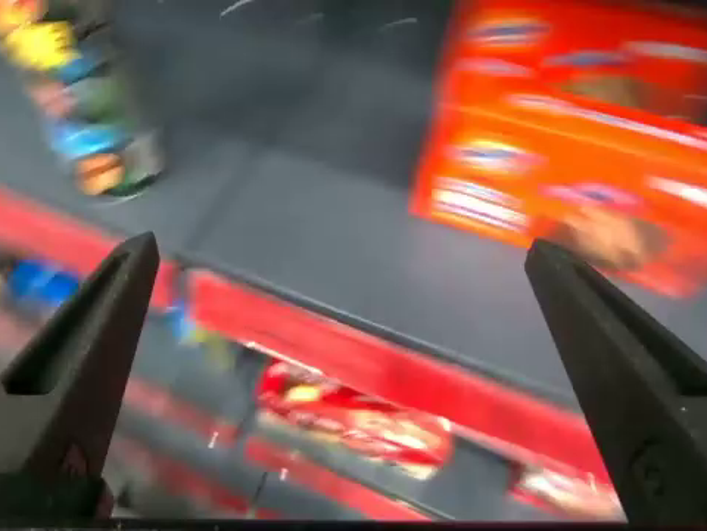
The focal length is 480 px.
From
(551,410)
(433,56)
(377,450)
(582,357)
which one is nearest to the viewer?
(582,357)

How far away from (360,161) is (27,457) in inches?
13.82

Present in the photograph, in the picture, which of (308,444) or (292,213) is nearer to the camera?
(292,213)

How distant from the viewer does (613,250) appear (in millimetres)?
336

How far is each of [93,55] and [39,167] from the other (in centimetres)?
14.7

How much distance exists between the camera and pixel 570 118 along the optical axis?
0.28 m

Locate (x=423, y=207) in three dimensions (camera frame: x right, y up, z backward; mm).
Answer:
(50, 42, -354)

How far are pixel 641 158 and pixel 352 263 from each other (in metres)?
0.18

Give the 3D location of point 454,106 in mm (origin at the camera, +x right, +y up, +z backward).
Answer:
(57, 91, -283)

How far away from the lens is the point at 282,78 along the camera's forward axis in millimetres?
443

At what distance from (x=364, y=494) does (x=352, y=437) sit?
99 mm

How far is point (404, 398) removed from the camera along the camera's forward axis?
31.8cm

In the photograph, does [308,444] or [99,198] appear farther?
[308,444]

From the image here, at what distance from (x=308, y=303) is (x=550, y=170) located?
0.17m

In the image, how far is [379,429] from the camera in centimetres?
57.1

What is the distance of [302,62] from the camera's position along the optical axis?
0.46 meters

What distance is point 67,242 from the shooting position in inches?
13.37

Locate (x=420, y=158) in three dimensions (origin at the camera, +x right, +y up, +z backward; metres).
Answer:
(0.054, 0.087, -0.400)

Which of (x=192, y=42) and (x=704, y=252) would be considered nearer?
(x=704, y=252)

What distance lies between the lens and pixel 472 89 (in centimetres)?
28.7

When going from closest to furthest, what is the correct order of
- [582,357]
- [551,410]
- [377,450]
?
1. [582,357]
2. [551,410]
3. [377,450]

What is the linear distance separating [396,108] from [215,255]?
0.707 feet

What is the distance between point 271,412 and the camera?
615 millimetres
